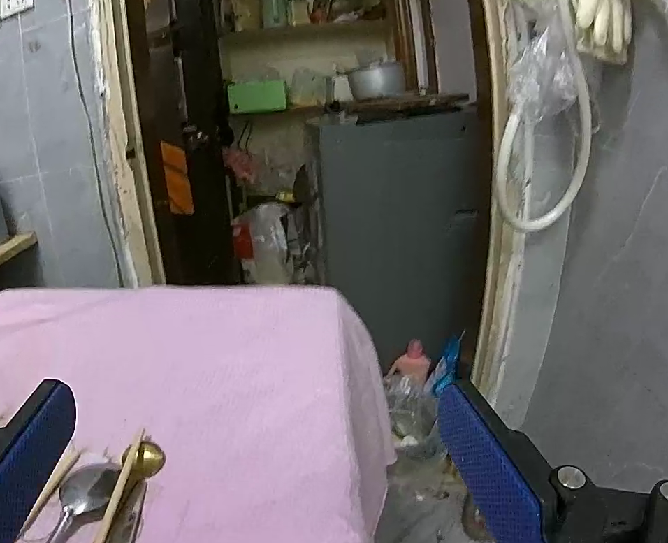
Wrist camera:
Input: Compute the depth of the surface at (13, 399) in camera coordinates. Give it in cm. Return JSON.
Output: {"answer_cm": 27.6}
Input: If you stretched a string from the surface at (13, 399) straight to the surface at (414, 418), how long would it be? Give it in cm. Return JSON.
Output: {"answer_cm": 103.0}
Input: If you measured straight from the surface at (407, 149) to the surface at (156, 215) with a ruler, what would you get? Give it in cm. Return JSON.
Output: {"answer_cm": 64.0}
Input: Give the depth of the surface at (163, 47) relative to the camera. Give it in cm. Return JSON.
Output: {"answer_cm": 129.4}
